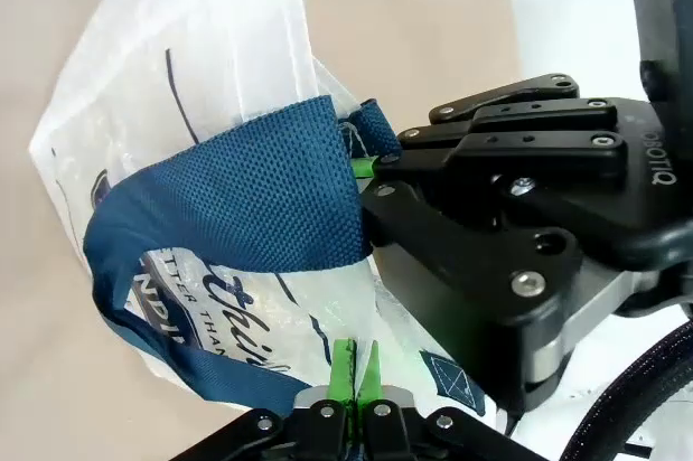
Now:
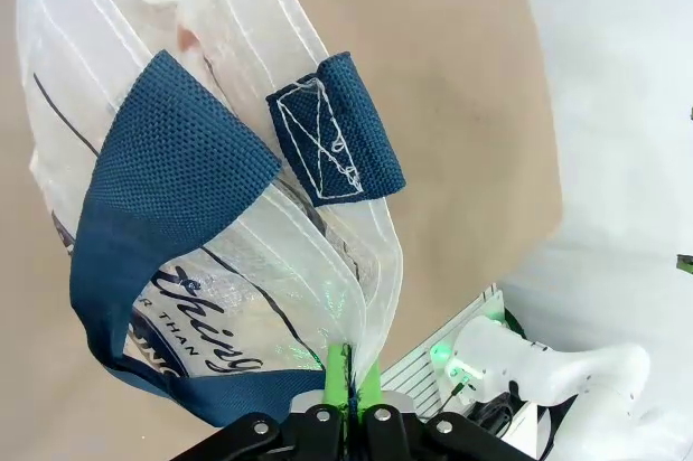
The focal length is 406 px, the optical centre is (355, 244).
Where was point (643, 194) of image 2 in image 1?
hidden
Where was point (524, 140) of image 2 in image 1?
hidden
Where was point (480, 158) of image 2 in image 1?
hidden
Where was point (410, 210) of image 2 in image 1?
hidden
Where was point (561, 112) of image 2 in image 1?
hidden
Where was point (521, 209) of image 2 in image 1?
hidden
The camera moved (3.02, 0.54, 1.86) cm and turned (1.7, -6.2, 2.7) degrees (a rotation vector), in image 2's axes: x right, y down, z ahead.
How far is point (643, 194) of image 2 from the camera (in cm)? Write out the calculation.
Same point in image 1: hidden, so can't triangulate
Estimated depth ≈ 68.3 cm
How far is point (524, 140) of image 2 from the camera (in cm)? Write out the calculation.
Same point in image 1: hidden, so can't triangulate
Estimated depth ≈ 58.2 cm
